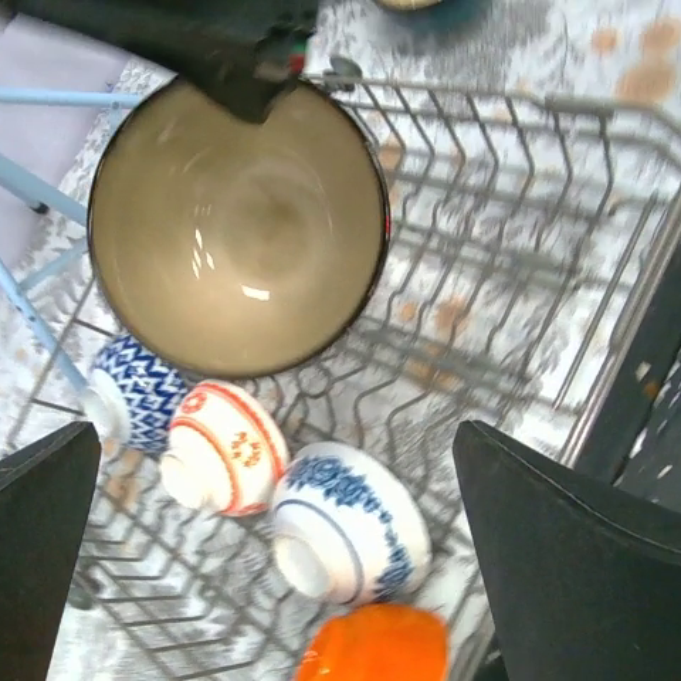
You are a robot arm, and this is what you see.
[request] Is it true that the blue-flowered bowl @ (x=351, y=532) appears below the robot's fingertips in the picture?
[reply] Yep.
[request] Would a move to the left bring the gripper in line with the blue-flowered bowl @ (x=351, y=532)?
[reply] nope
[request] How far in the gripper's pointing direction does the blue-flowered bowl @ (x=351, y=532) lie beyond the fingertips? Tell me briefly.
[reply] Something like 67 mm.
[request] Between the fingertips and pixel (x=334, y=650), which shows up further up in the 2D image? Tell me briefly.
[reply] The fingertips are further up in the 2D image.
